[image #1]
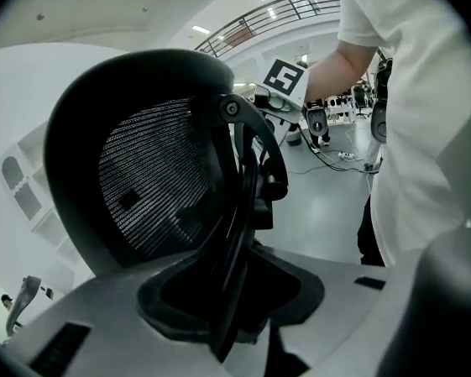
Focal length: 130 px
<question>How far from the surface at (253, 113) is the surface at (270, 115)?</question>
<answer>3.4 centimeters.</answer>
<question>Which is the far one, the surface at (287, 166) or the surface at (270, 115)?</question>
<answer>The surface at (287, 166).</answer>
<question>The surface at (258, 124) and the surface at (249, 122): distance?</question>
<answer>1.7 centimeters.</answer>
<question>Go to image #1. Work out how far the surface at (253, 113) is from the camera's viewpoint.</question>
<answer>18.2 centimeters.</answer>
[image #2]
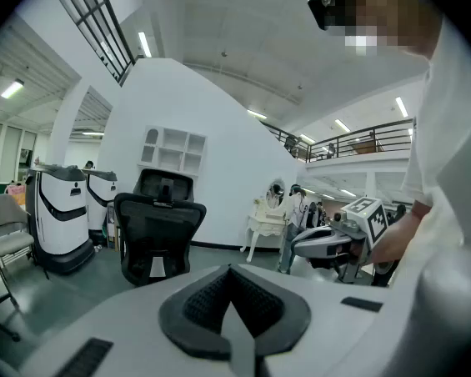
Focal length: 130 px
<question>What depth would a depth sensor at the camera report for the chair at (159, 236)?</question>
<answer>64.6 centimeters.</answer>
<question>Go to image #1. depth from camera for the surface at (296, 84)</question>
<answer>14.7 centimeters.</answer>
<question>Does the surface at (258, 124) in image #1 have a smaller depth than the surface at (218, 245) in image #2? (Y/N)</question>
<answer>Y.</answer>
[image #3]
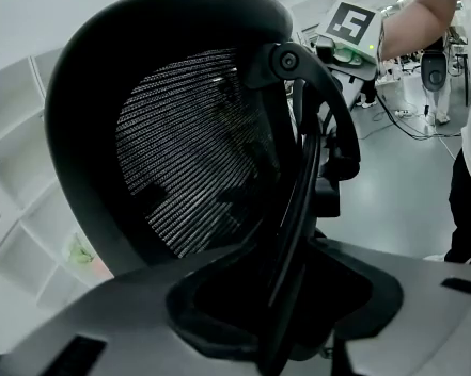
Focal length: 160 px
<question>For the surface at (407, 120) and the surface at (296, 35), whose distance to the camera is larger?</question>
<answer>The surface at (296, 35).</answer>
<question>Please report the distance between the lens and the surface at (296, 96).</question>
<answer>19.8 centimeters.</answer>
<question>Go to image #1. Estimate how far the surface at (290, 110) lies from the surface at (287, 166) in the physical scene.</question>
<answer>217.8 centimeters.</answer>
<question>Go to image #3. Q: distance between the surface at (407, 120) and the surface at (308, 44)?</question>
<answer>277.3 centimeters.</answer>
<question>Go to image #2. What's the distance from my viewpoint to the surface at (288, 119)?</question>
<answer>637.0 centimeters.</answer>
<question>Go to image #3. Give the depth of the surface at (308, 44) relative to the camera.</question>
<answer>240.6 centimeters.</answer>
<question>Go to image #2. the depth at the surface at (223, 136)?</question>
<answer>217.1 centimeters.</answer>
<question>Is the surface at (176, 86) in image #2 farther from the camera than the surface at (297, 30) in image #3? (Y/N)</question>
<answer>N.</answer>
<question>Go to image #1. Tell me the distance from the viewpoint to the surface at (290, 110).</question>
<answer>18.2 centimeters.</answer>
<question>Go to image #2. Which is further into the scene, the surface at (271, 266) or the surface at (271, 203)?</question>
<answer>The surface at (271, 203).</answer>
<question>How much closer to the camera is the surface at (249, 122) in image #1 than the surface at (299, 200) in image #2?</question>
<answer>158.8 centimeters.</answer>
